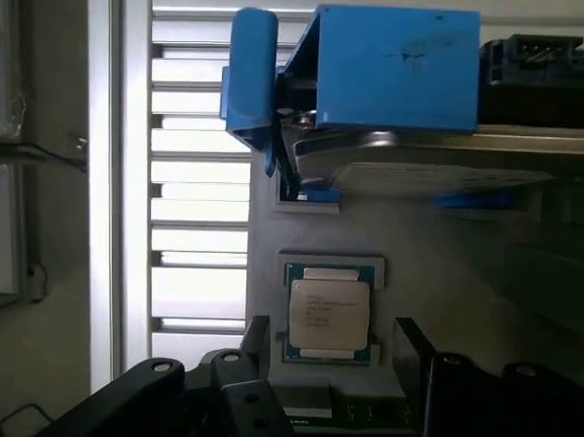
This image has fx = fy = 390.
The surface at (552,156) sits 7.3 cm from the camera.
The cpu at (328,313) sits 20.6 cm from the camera.
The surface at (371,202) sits 21.4 cm from the camera.
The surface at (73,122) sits 103.0 cm from the camera.
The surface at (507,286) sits 20.9 cm from the camera.
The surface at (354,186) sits 16.8 cm from the camera.
